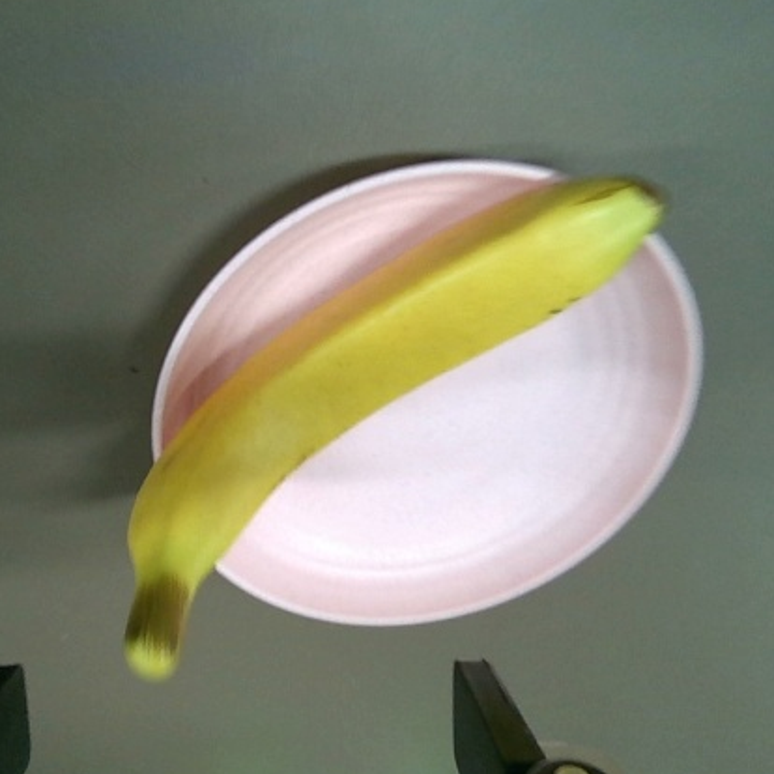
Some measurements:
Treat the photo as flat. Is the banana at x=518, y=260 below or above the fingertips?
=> The banana at x=518, y=260 appears above the fingertips in the photo.
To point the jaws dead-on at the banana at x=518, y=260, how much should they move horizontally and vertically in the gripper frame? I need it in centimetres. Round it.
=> Shift 7 centimetres to the right and 10 centimetres up.
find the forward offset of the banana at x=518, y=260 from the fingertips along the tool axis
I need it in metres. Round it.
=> Approximately 0.04 metres.
